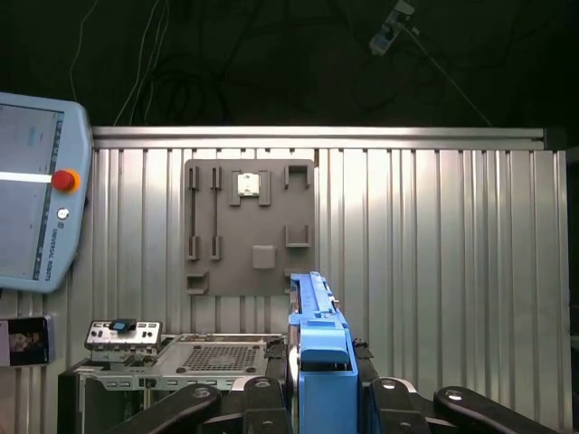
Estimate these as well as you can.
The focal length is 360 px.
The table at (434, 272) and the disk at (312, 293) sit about 43.9 centimeters from each other.
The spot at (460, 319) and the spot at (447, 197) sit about 20.0 centimeters from each other.
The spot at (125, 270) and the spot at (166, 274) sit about 6.7 centimeters from each other.
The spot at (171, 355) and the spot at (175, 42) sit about 131.9 centimeters from each other.
